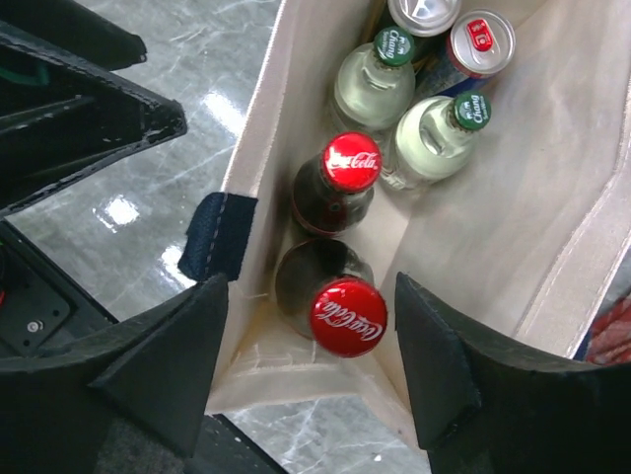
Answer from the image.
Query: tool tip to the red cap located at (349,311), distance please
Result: 2.5 cm
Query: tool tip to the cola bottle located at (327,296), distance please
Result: 2.0 cm
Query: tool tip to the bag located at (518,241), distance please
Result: 15.7 cm
